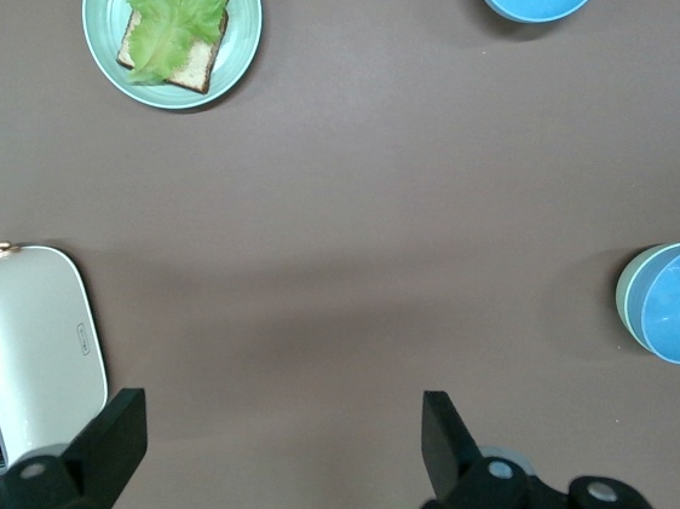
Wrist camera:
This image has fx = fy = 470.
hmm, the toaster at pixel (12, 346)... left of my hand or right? left
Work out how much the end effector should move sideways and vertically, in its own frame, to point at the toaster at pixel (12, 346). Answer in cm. left 27.3, then down 7.5
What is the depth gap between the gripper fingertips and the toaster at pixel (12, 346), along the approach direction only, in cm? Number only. 26.3
